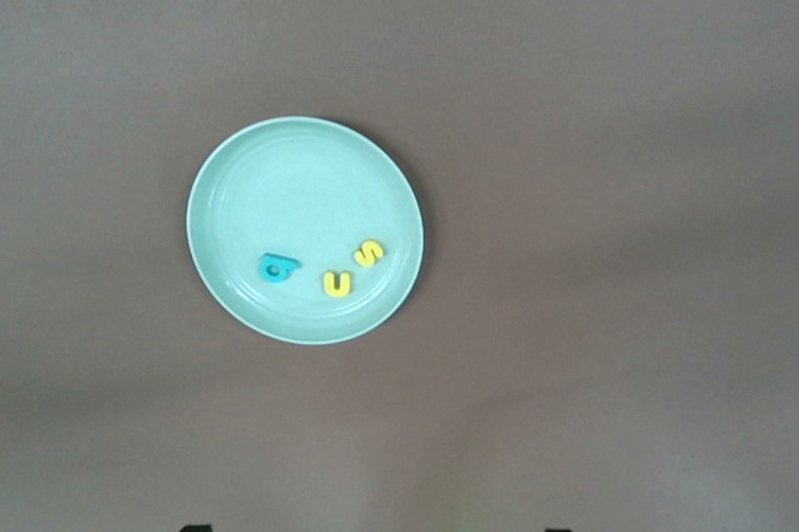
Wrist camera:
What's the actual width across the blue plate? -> Approx. 0.198 m.
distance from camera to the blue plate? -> Approx. 0.495 m.
